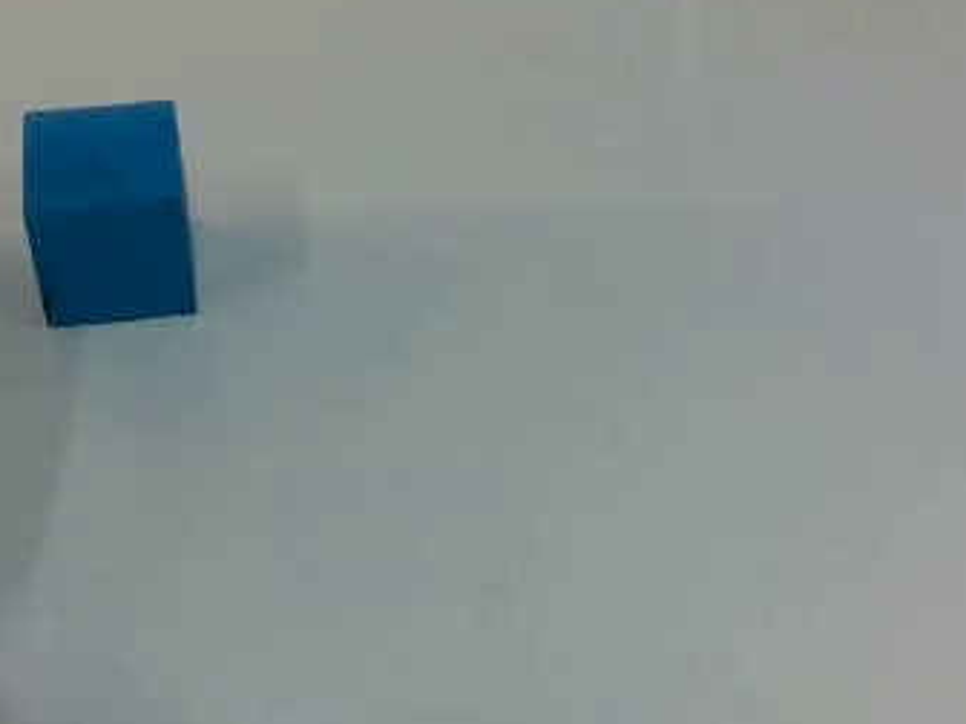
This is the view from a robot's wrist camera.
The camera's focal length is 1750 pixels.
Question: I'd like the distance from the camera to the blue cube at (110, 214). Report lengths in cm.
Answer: 53.9 cm

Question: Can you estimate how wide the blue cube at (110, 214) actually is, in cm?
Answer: 4.8 cm

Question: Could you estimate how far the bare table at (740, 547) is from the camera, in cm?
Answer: 50.1 cm

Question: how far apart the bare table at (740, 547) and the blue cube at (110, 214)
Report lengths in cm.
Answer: 21.5 cm

